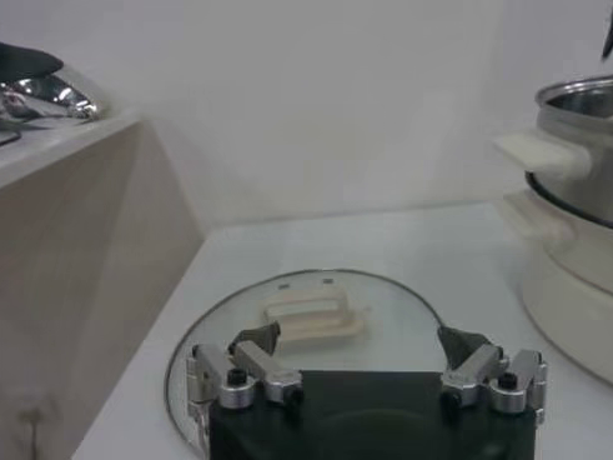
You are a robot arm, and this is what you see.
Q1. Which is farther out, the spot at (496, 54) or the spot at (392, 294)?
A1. The spot at (496, 54).

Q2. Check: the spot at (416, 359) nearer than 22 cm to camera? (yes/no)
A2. No.

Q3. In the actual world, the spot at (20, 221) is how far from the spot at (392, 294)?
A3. 67.0 cm.

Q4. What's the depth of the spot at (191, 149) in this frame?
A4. 68.4 cm.

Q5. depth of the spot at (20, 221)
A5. 76.3 cm.

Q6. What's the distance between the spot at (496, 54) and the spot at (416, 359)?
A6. 46.3 cm.

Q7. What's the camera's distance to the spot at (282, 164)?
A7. 68.1 cm.

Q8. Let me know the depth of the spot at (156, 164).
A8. 69.9 cm.

